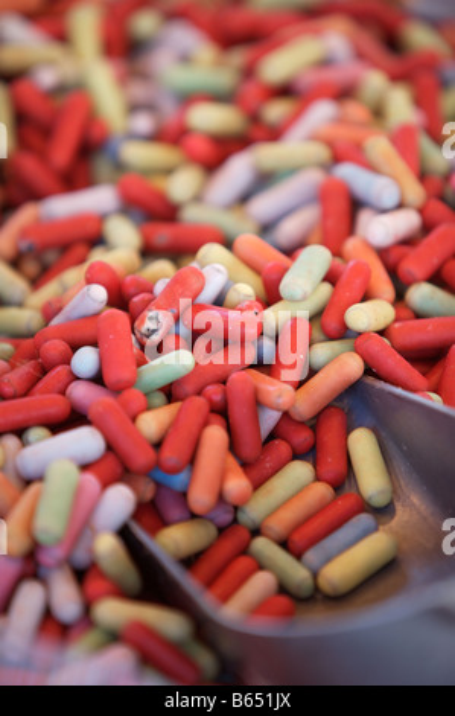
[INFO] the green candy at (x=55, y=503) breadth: 6 millimeters
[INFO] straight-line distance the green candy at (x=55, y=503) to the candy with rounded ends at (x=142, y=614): 26 millimeters
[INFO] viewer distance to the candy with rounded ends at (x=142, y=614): 210 millimeters
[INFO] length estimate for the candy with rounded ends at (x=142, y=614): 18 millimeters
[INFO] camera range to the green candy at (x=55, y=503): 217 millimeters
